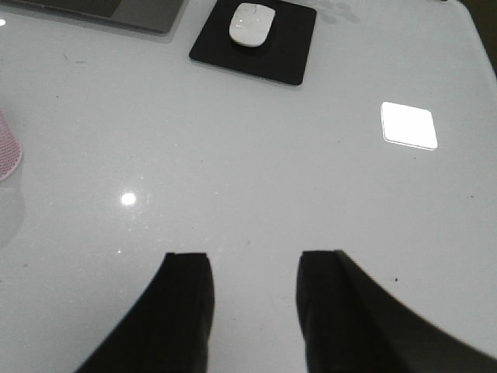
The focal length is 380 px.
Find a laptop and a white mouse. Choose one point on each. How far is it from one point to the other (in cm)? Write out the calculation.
Laptop: pixel (147, 15), depth ≈ 56.9 cm
White mouse: pixel (251, 23), depth ≈ 56.8 cm
Difference across the image ≈ 15.3 cm
Depth difference = 56.9 - 56.8 = 0.1 cm
Total distance = √(difference across the image² + depth difference²) = √(15.3² + 0.1²) = 15.3 cm
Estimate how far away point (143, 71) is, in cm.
50.9
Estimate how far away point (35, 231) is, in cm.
35.9
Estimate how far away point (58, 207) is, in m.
0.376
